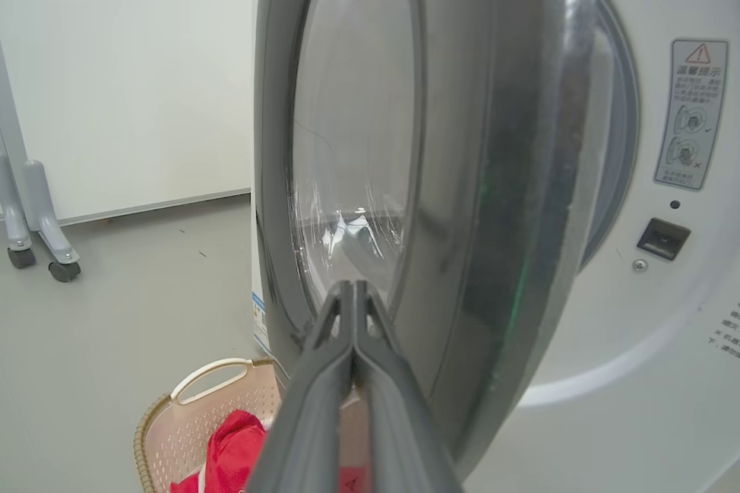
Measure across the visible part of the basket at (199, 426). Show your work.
True size ≈ 18.9 cm
Edge pixels: (144, 492), (257, 359)
Size in the image = sqrt((257 - 144)^2 + (492 - 359)^2) = 175 px
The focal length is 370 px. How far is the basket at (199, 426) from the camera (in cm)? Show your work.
Depth = focal length * true size / size in the image = 370 * 18.9 / 175 = 40.0 cm
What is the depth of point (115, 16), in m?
0.796
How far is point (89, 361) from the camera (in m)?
0.645
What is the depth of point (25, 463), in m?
0.473
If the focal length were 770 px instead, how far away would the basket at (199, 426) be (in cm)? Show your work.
Depth = focal length * true size / size in the image = 770 * 18.9 / 175 = 83.2 cm
